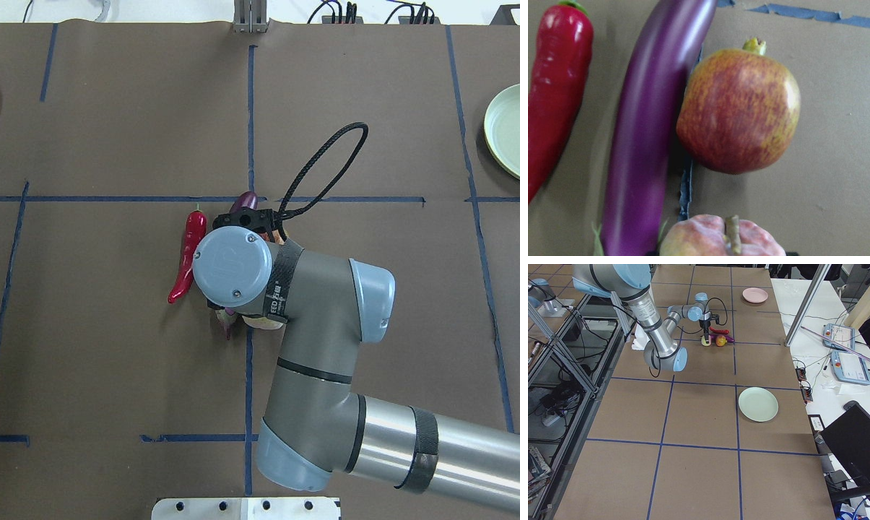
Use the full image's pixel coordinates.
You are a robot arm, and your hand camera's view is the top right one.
I'm wondering whether the pomegranate seen at (739, 108) is less wide than 3.3 centimetres. (Y/N) Answer: N
